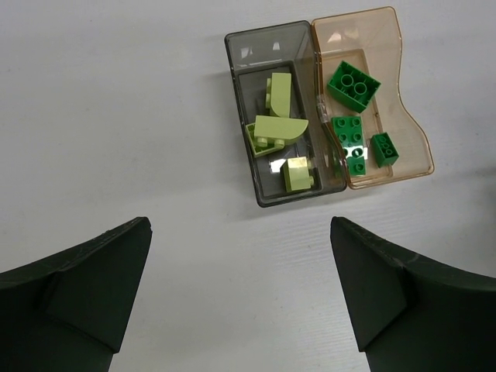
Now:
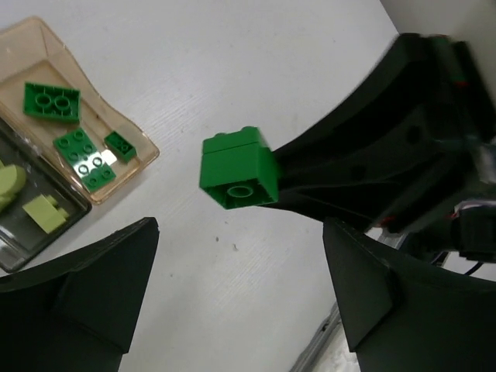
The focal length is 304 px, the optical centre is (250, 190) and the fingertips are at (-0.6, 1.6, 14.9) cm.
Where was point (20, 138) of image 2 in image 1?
[319, 102]
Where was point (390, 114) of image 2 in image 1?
out of view
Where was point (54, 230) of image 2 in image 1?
[293, 191]
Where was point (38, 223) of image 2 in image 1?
[289, 178]
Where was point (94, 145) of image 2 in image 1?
[362, 137]
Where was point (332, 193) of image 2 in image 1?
out of view
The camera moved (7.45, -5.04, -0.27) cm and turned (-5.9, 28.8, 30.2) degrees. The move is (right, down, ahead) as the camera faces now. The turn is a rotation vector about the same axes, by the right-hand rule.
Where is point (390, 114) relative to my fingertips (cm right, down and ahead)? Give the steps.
Same point in image 1: out of view, so can't triangulate
Depth ≈ 15.1 cm
Right of the camera = (x − centre x) × depth ÷ focal length = (390 − 250) × 15.1 ÷ 304 = 7.0 cm
Down from the camera = (y − centre y) × depth ÷ focal length = (114 − 190) × 15.1 ÷ 304 = -3.8 cm
Offset = (right, down, depth) − fingertips = (7.0, -3.8, 15.1) − (-0.6, 1.6, 14.9) = (7.6, -5.4, 0.2) cm
Between the fingers? no
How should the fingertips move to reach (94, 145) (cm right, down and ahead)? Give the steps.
Same point in image 1: (362, 137)
Lens distortion: small
Corrected for the turn = (362, 137) rotated by (5.9, -28.8, -30.2) degrees = (162, 97)
Disparity in x = 162 − 94 = 68 px
Pixels from centre = 162 − 250 = -88 px
Depth = (focal length × move right − pixels from centre × move ahead) ÷ disparity = (304 × 7.45 − (-88) × (-0.27)) ÷ 68 = (2264.8 − 23.76) ÷ 68 = 2241.04 ÷ 68 = 33.0 cm
Right of the camera = (x − centre x) × depth ÷ focal length = (94 − 250) × 33.0 ÷ 304 = -16.9 cm
Down from the camera = (y − centre y) × depth ÷ focal length = (145 − 190) × 33.0 ÷ 304 = -4.9 cm
Offset = (right, down, depth) − fingertips = (-16.9, -4.9, 33.0) − (-0.6, 1.6, 14.9) = (-16.3, -6.5, 18.1) cm
Between the fingers? no
